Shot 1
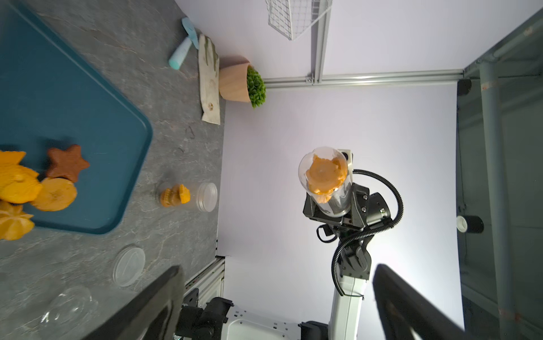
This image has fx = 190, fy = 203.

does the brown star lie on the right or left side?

left

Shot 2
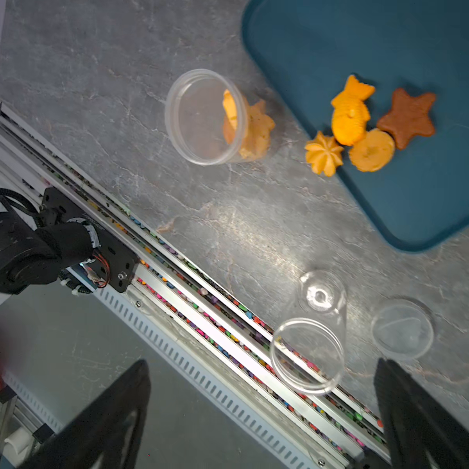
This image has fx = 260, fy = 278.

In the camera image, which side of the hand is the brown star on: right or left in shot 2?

right

